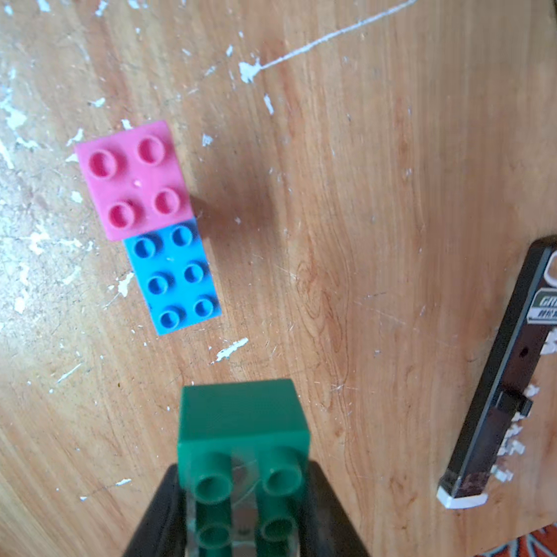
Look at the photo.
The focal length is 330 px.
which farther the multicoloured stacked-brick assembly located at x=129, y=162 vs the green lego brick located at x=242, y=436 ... The multicoloured stacked-brick assembly
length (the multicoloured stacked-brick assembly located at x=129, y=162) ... 76mm
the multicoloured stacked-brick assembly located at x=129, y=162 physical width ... 29mm
